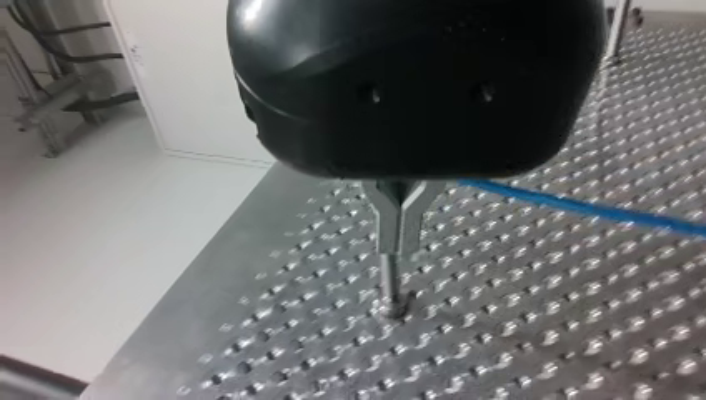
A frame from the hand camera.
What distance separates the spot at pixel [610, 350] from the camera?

248 mm

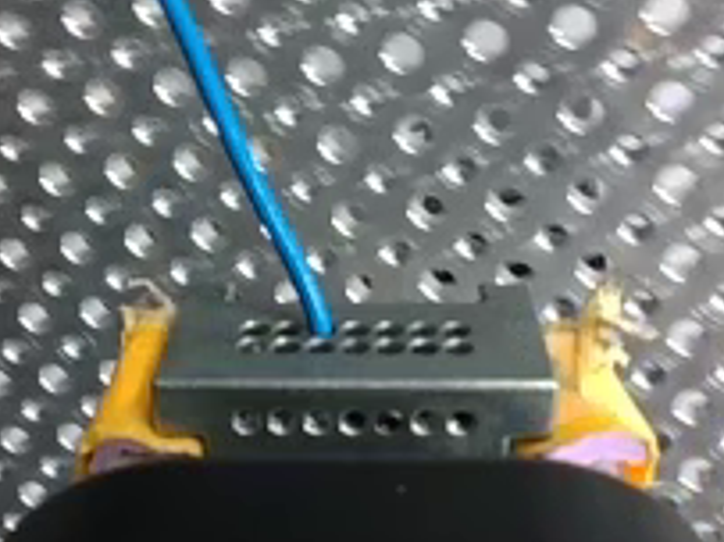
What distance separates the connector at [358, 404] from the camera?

113 mm

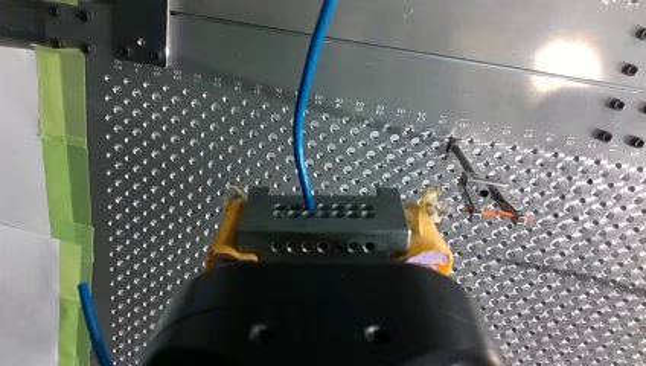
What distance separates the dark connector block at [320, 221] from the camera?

118 mm

